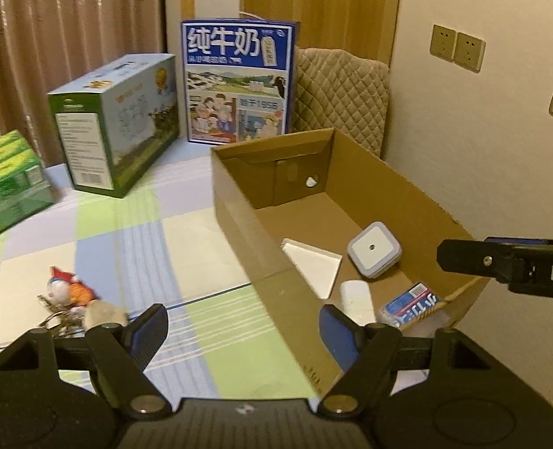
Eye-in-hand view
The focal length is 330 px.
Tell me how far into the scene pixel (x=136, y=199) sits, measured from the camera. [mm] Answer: 543 millimetres.
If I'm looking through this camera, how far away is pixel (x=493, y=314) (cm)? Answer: 78.8 centimetres.
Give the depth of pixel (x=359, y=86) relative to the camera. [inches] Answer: 32.1 inches.
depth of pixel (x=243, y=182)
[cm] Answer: 49.6 centimetres.
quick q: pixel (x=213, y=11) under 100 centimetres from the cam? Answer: Yes.
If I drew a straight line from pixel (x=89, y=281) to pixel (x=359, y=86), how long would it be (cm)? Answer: 78.1 centimetres.
